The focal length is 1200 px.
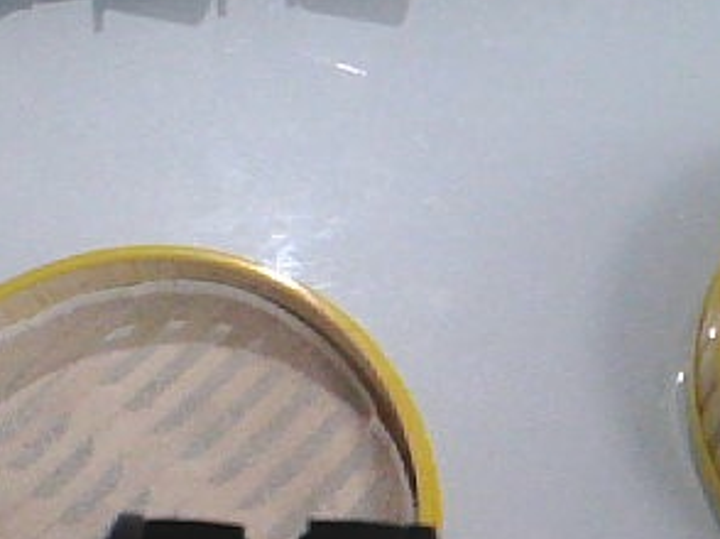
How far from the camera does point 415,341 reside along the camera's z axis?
1.660 ft

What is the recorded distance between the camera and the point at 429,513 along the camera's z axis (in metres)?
0.415

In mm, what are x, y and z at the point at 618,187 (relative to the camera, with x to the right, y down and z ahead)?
(111, -35, 531)

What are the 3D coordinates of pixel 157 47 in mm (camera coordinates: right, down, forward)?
(-98, -108, 586)

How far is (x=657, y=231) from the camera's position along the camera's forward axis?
51.9 cm

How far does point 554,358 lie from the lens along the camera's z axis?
1.624 feet

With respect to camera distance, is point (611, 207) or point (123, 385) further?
point (611, 207)

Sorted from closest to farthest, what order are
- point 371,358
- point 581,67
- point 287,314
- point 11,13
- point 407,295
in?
point 371,358
point 287,314
point 407,295
point 581,67
point 11,13

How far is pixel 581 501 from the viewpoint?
46.5cm

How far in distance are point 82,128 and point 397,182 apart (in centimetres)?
15.3

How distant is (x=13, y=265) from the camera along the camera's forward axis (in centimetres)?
53.7

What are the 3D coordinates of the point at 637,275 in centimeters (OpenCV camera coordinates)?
(11.5, 0.3, 51.0)

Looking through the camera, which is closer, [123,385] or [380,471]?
[380,471]

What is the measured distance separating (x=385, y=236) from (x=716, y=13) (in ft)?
0.611

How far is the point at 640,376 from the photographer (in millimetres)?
488

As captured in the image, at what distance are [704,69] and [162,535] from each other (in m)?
0.493

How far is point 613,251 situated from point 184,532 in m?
0.426

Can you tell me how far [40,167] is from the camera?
21.96 inches

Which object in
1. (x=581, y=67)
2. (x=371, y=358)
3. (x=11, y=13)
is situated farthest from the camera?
(x=11, y=13)

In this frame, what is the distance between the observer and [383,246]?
1.732 feet

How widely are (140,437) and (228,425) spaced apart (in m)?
0.036

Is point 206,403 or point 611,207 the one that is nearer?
point 206,403

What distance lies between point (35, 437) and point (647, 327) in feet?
0.828
